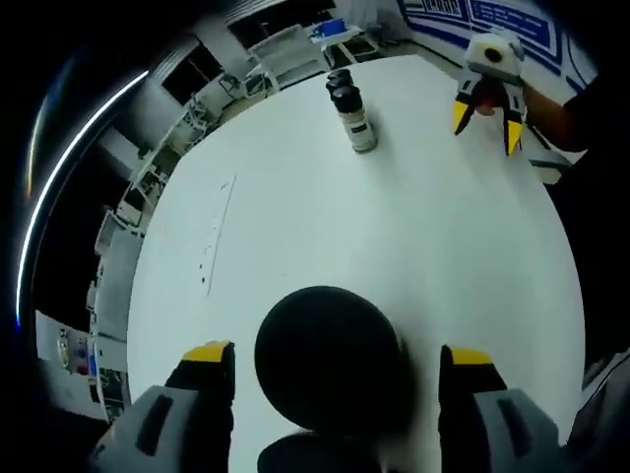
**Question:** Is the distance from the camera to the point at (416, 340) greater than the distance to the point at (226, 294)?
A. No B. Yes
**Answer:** A

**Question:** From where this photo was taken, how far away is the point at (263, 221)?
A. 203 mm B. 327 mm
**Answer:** B

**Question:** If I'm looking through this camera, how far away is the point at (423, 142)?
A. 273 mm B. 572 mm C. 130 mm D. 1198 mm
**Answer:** A

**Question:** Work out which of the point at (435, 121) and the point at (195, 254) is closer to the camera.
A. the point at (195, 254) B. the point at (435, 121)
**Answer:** B

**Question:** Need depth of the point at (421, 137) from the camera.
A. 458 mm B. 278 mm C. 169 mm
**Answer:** B

